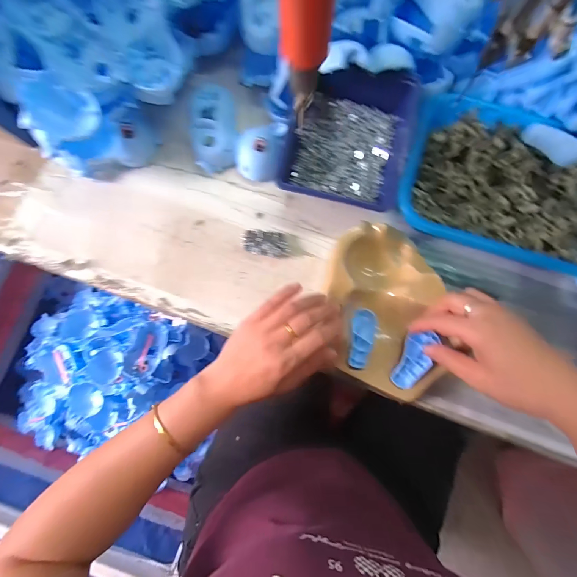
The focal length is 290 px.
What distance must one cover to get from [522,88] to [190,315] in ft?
1.663

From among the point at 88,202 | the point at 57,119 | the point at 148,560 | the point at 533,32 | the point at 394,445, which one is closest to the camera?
the point at 533,32

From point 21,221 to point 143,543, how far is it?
675 millimetres

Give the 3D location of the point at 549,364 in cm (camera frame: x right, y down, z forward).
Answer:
(20.3, 5.9, 22.3)

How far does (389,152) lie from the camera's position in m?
0.378

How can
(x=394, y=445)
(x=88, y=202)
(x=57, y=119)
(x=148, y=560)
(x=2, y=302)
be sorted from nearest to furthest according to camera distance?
(x=57, y=119) → (x=88, y=202) → (x=394, y=445) → (x=148, y=560) → (x=2, y=302)

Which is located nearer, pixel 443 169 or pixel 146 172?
pixel 443 169

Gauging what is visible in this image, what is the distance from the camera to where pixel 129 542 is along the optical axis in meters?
0.611

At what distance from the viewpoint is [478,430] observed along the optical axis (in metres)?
0.344

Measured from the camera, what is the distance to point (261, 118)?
412 millimetres

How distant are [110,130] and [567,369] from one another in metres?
0.503

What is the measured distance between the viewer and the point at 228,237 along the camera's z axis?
399 millimetres

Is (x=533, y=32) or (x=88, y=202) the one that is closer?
(x=533, y=32)

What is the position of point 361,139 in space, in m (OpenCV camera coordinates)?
(0.095, -0.195, 0.381)

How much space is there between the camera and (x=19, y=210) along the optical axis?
396mm

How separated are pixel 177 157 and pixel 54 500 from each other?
407 mm

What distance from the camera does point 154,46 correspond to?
0.343 metres

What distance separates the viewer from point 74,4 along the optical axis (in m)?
0.316

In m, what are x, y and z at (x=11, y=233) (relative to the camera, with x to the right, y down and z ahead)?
(-0.361, -0.071, 0.386)

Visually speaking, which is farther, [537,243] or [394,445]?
[394,445]

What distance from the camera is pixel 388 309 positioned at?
1.098 feet

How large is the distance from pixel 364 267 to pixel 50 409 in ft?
2.350

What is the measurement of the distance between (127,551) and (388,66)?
93.5cm
